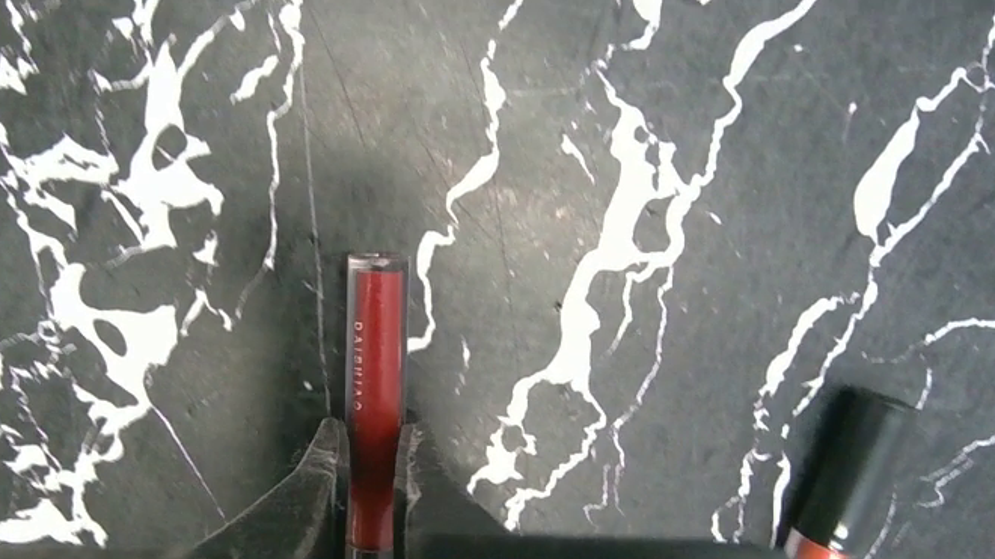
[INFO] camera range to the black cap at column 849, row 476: 16.2 centimeters.
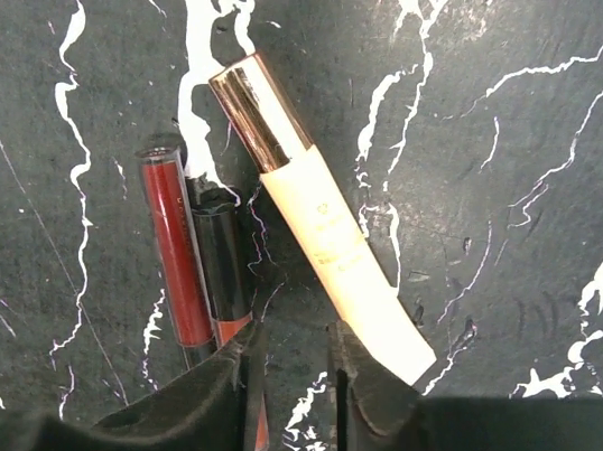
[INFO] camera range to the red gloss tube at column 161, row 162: 14.1 centimeters.
